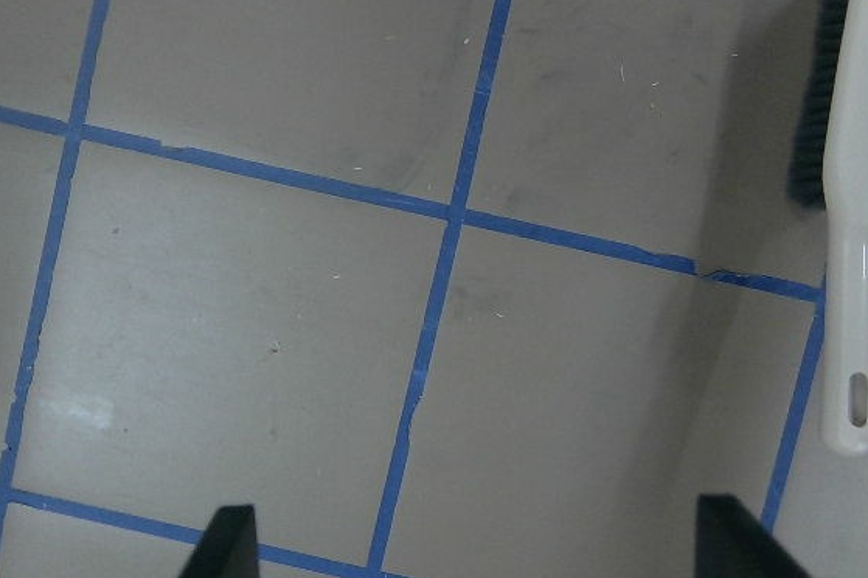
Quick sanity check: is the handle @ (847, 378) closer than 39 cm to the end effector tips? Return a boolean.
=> true
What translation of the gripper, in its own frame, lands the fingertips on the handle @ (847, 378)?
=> right 20.7 cm, down 2.6 cm, forward 21.0 cm
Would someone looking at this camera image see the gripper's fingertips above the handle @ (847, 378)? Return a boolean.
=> false
